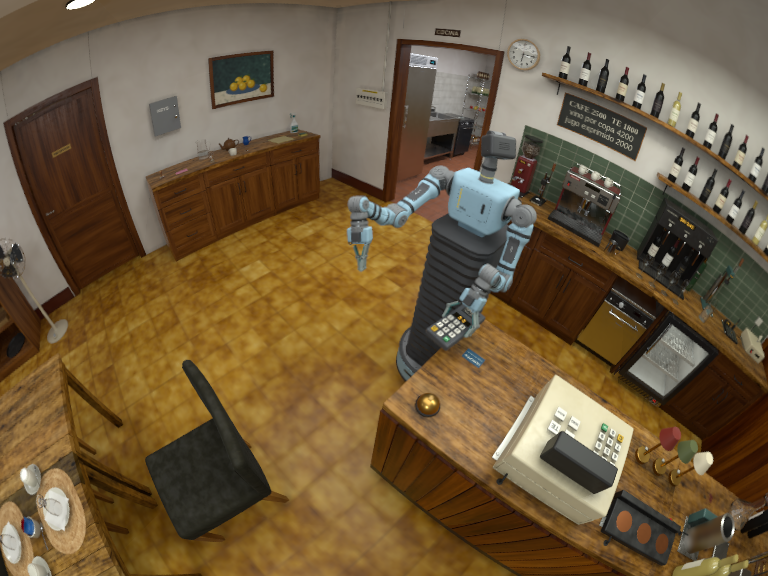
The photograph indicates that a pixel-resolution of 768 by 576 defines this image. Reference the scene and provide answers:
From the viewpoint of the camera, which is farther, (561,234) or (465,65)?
(465,65)

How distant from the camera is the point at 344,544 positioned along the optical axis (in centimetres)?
123.3

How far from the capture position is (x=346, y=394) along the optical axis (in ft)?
6.415

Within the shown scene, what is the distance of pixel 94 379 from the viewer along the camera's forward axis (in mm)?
1649

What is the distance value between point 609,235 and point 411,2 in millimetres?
3070

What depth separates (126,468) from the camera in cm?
125.9

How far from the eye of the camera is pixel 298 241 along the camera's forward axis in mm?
3198

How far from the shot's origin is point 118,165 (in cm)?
210.3

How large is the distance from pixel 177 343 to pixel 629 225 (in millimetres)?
3935

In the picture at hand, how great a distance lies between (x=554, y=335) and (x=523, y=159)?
159.9 centimetres

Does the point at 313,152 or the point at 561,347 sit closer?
the point at 561,347

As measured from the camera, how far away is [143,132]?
2.145 metres

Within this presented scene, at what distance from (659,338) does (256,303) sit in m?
3.281

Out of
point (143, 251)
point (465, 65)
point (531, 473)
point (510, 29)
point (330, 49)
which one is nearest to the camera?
point (531, 473)

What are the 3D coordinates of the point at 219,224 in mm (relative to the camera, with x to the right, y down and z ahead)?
(-1823, -704, 3012)

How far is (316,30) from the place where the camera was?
9.315ft

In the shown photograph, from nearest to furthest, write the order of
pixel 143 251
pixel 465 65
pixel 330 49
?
pixel 143 251
pixel 330 49
pixel 465 65

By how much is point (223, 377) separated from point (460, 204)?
1.907 metres

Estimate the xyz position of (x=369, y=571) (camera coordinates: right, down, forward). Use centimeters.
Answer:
(-7.6, 149.5, 112.4)

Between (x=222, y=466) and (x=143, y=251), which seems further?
(x=143, y=251)

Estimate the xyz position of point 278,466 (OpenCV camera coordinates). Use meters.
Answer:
(-0.626, 1.060, 1.532)

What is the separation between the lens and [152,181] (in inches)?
90.61

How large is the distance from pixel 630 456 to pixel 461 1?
3591 millimetres
